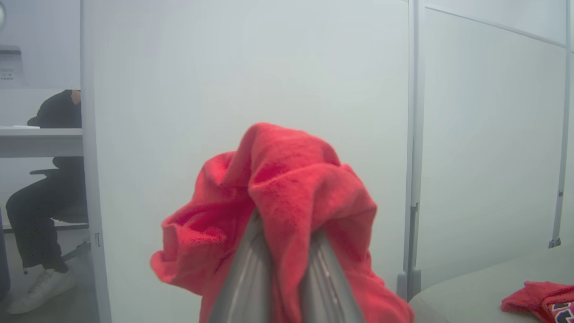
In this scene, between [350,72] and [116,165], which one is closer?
[116,165]

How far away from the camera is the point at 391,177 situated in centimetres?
71.8

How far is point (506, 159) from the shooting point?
83.5 centimetres

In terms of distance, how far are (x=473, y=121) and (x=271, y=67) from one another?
29.68 inches

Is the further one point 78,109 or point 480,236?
point 480,236

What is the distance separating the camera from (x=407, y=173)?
732 mm

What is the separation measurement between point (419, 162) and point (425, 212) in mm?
192

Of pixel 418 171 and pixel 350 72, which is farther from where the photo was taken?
pixel 418 171

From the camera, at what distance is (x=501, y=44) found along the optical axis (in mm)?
764

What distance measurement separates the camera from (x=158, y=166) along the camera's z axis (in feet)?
1.65

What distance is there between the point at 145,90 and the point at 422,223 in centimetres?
93.8

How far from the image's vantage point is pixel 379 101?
2.173 ft

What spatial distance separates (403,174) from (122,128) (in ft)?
2.66

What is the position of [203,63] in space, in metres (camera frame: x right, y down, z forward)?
(-0.190, -0.216, 0.509)

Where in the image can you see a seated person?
[50, 188]

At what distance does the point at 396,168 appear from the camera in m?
0.72

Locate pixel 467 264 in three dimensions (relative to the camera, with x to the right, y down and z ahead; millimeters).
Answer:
(751, 448, 854)

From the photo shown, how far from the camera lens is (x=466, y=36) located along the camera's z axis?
2.350ft
